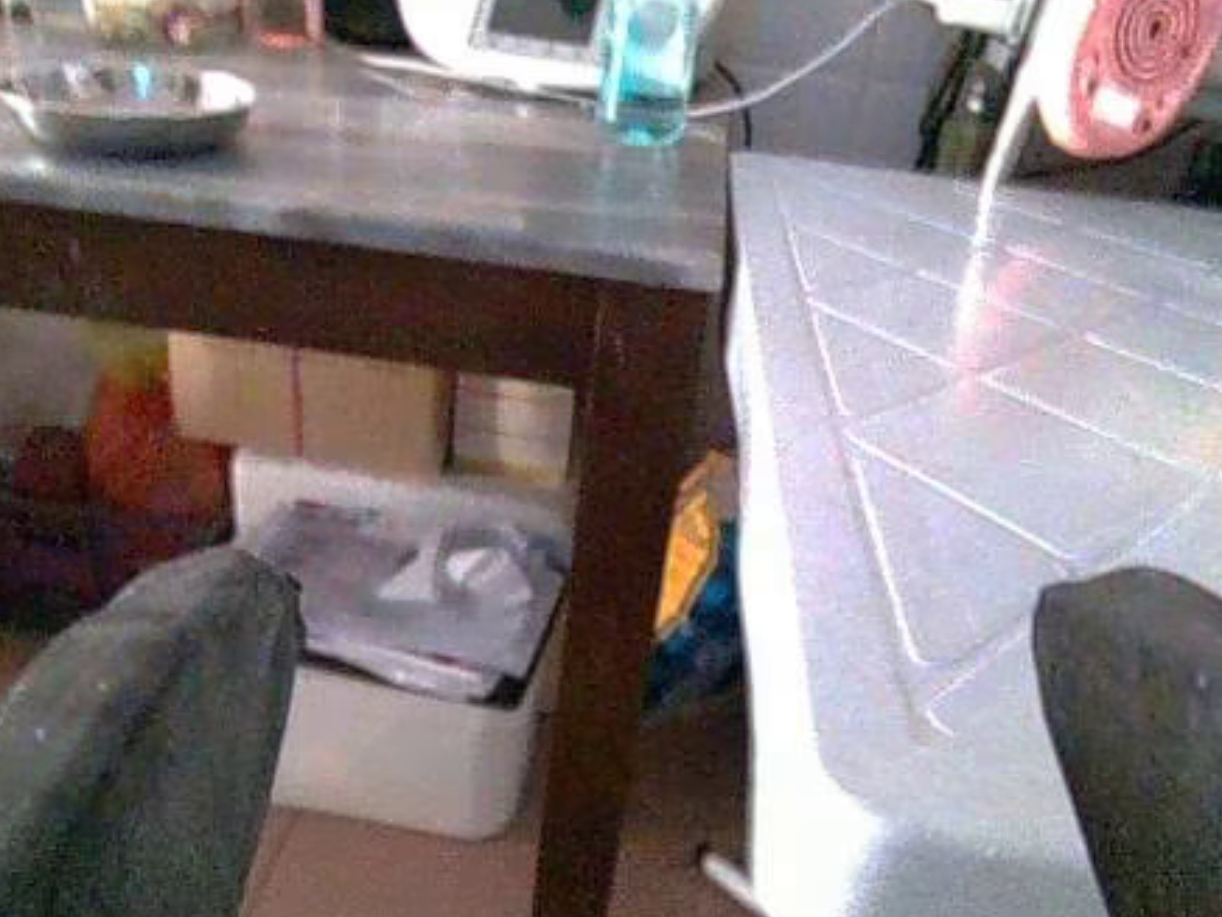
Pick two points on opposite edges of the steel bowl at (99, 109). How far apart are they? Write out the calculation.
Actual span ~ 13.5 cm
Edges: (9, 109), (250, 109)
Span in pixels = 250 - 9 = 241 px
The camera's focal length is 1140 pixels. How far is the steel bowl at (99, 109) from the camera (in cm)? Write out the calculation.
Depth = focal length * actual span / span in pixels = 1140 * 13.5 / 241 = 63.9 cm
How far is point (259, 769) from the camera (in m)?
0.091
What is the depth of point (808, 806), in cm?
23.3
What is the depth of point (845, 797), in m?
0.223
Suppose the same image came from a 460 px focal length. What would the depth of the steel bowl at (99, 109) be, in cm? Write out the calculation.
Depth = focal length * actual span / span in pixels = 460 * 13.5 / 241 = 25.8 cm
